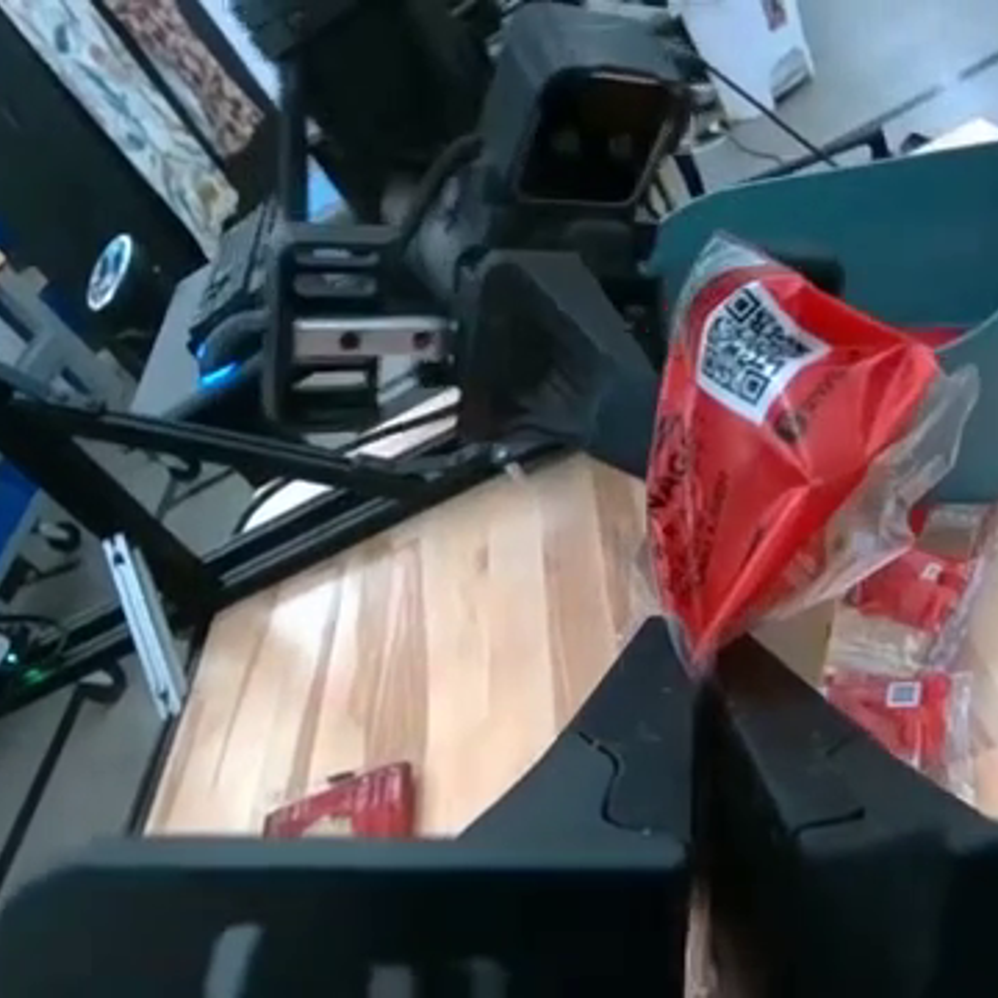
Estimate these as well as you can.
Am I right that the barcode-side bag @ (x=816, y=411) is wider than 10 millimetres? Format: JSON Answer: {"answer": true}
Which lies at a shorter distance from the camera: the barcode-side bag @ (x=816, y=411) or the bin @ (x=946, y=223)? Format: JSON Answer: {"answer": "barcode-side bag"}
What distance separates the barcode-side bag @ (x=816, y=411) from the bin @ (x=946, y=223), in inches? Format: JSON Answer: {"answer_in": 19.7}
